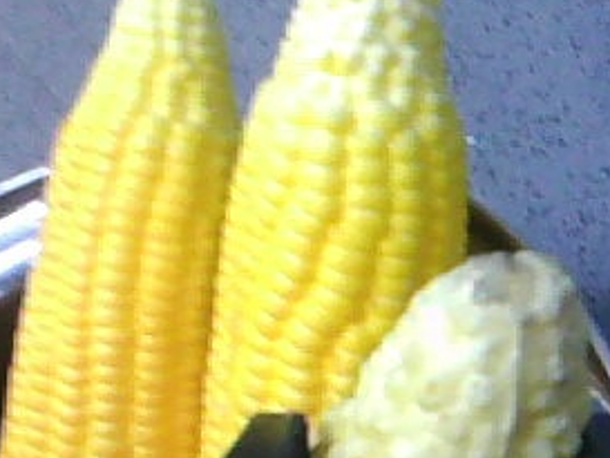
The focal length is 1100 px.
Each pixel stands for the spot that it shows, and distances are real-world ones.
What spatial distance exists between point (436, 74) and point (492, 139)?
0.23 meters

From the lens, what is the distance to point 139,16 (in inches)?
8.71

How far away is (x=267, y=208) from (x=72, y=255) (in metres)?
0.06

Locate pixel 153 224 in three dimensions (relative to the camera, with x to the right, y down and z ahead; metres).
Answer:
(-0.029, -0.001, 0.222)

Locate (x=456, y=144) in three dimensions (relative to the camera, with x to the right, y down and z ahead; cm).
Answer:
(2.6, -1.4, 18.6)

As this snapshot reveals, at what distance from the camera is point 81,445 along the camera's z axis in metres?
0.23

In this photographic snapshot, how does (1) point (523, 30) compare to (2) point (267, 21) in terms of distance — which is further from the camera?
(2) point (267, 21)

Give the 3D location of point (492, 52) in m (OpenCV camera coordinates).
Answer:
(0.075, -0.071, 0.437)

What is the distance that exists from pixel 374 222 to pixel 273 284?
22 millimetres

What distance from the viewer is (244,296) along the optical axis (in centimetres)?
19.8

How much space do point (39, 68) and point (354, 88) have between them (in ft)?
1.33

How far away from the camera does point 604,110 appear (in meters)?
0.40

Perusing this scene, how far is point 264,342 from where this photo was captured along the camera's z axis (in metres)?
0.20

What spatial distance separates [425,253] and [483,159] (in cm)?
22.7

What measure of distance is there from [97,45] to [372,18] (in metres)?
0.39

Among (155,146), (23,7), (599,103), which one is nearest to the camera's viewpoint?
(155,146)

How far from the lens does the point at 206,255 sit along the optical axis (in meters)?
0.22

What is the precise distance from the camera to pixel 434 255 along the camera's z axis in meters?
0.19

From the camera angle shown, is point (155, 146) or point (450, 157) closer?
point (450, 157)

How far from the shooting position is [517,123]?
410 millimetres

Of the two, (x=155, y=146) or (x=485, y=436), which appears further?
(x=155, y=146)

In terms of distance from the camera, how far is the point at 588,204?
0.38 m

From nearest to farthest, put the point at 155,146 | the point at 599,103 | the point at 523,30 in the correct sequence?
the point at 155,146, the point at 599,103, the point at 523,30
